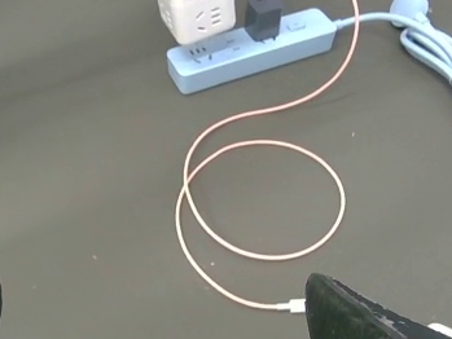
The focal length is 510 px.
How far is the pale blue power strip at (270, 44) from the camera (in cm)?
52.5
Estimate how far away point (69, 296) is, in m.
0.385
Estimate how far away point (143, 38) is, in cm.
55.7
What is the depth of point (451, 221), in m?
0.407
